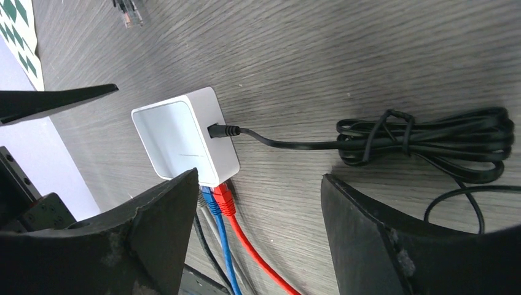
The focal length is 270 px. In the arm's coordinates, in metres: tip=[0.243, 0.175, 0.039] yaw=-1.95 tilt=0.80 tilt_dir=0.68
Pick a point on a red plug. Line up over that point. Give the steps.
Red plug: pixel (223, 196)
Spot straight below the gripper: (286, 158)
Gap right in the picture: about -0.048 m
Gap up in the picture: about -0.048 m
Picture right, in the arm's axes = (cos(yaw), sin(yaw)) = (cos(-1.95), sin(-1.95)) = (-0.370, -0.929)
Picture up, in the arm's axes = (-sin(yaw), cos(yaw)) = (0.929, -0.370)
Move = gap right * picture right + gap up * picture up = -0.048 * (-0.370, -0.929) + (-0.048) * (0.929, -0.370) = (-0.027, 0.062) m
Goal = tip + move = (0.243, 0.175) + (-0.027, 0.062) = (0.216, 0.237) m
Distance to move = sqrt((-0.027)^2 + 0.062^2) = 0.068 m
Lined up before the move (within 0.02 m)? 0.068 >= 0.02, so no
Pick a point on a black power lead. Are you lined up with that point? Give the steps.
Black power lead: pixel (469, 136)
Spot straight below the gripper: (286, 158)
Gap right in the picture: about 0.082 m
Gap up in the picture: about 0.048 m
Picture right, in the arm's axes = (cos(yaw), sin(yaw)) = (cos(-1.95), sin(-1.95)) = (-0.370, -0.929)
Picture up, in the arm's axes = (-sin(yaw), cos(yaw)) = (0.929, -0.370)
Move = gap right * picture right + gap up * picture up = 0.082 * (-0.370, -0.929) + 0.048 * (0.929, -0.370) = (0.014, -0.094) m
Goal = tip + move = (0.243, 0.175) + (0.014, -0.094) = (0.257, 0.081) m
Distance to move = sqrt(0.014^2 + (-0.094)^2) = 0.095 m
Lined up (within 0.02 m)? 0.095 >= 0.02, so no
